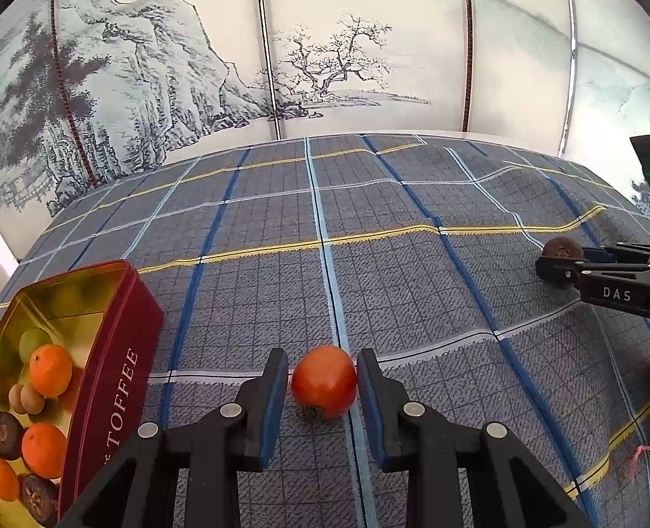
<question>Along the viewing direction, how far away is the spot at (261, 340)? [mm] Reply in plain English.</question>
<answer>Close to 160 mm.</answer>
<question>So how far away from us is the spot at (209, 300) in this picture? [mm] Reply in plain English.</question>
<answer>Somewhere near 187 mm.</answer>
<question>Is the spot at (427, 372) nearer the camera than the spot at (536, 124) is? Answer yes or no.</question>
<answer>Yes</answer>
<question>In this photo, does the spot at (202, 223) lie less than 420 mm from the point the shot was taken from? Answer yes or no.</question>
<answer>Yes</answer>
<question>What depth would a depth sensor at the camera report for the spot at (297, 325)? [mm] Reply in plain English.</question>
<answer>About 167 mm from the camera.</answer>
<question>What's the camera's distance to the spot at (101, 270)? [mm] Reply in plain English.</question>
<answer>153 mm.</answer>
